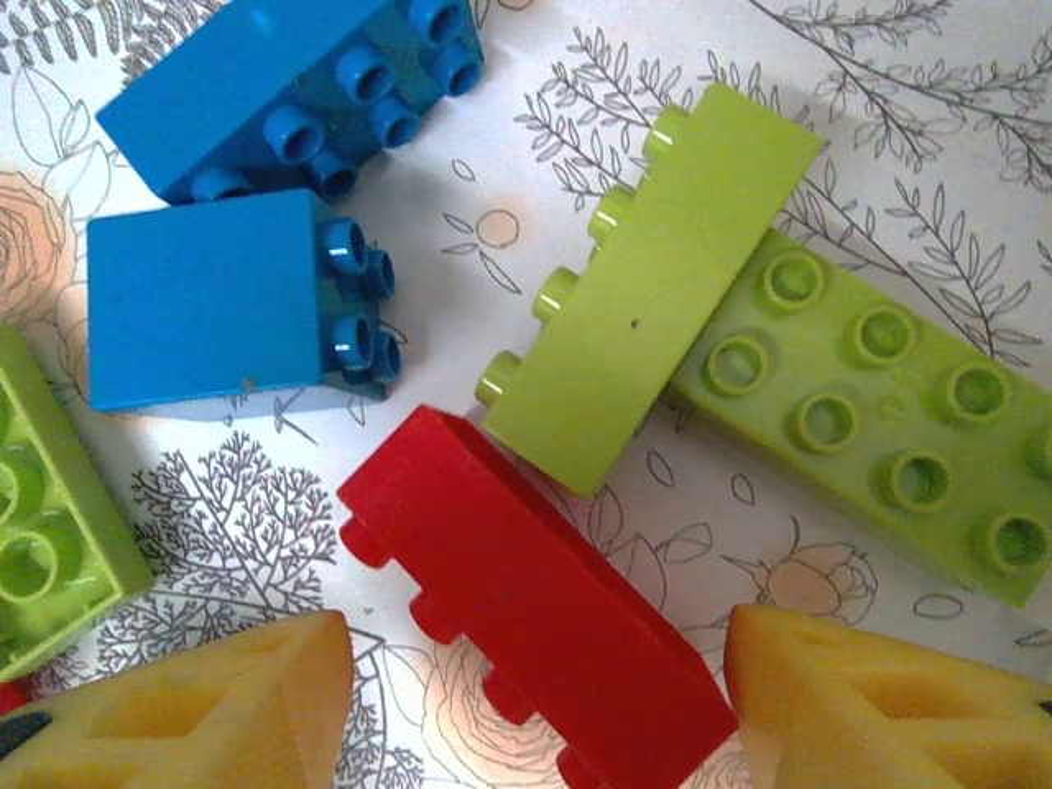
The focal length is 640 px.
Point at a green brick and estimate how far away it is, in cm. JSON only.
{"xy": [678, 239], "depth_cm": 9.4}
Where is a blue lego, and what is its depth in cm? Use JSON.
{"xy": [283, 94], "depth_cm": 10.3}
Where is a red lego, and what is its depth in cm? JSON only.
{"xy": [582, 653], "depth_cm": 9.0}
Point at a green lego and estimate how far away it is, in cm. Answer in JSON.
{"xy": [71, 559], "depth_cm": 12.0}
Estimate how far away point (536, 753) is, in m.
0.118
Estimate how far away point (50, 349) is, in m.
0.136
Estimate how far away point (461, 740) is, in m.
0.120
